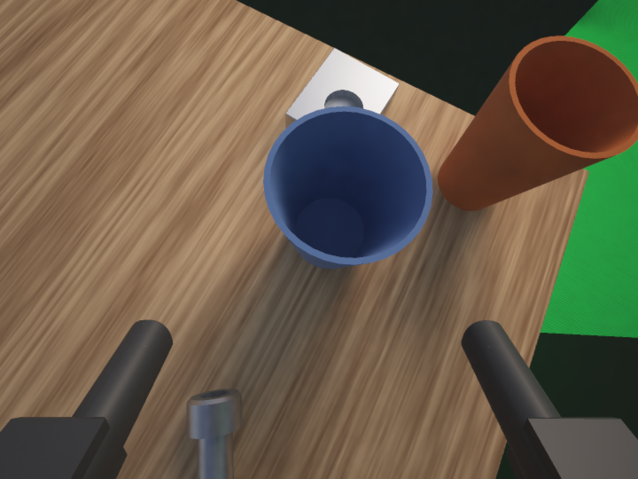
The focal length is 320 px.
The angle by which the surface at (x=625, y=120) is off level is 84°.
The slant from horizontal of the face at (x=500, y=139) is 84°.
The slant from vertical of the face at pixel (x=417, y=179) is 8°.
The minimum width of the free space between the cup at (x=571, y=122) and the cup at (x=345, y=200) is 4.5 cm.
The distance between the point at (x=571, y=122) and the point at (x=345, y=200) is 14.4 cm.
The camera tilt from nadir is 15°.
